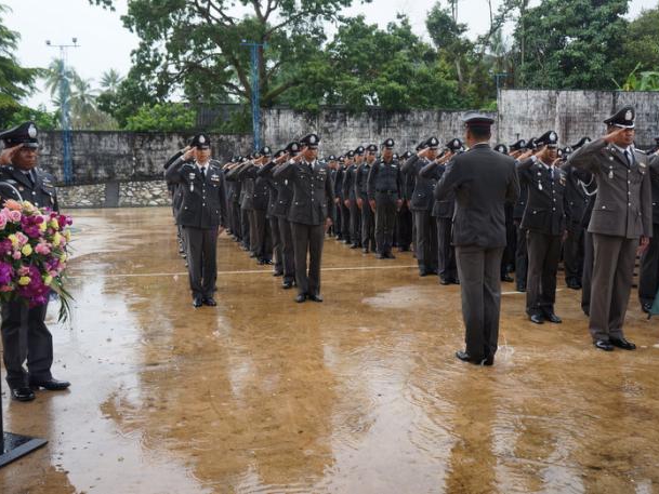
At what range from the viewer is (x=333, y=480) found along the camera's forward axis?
285 cm

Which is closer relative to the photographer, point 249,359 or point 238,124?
point 249,359

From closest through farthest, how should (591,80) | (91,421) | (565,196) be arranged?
(91,421)
(565,196)
(591,80)

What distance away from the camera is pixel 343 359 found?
467 centimetres

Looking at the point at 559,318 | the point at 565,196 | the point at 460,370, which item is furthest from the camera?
the point at 565,196

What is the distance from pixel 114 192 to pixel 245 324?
20.5 meters

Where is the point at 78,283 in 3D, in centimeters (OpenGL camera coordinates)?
(-296, -43, -797)

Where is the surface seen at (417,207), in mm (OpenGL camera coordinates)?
(1148, 524, -8774)

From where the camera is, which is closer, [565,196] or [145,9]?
[565,196]

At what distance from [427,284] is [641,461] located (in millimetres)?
4793

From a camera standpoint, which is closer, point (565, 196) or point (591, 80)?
point (565, 196)

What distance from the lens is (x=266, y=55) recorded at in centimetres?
2452

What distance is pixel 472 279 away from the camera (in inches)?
179

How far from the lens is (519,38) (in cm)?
2872

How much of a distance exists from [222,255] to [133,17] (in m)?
14.4

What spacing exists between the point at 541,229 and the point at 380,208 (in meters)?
4.33

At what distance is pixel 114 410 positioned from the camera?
376 cm

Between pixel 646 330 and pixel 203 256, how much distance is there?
13.5 ft

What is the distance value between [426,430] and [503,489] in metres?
0.66

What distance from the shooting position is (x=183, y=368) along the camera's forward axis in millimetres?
4522

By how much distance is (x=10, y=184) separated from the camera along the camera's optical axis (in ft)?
11.8

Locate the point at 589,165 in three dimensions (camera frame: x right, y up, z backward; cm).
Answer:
(190, 59, -488)

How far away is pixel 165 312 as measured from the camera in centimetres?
626
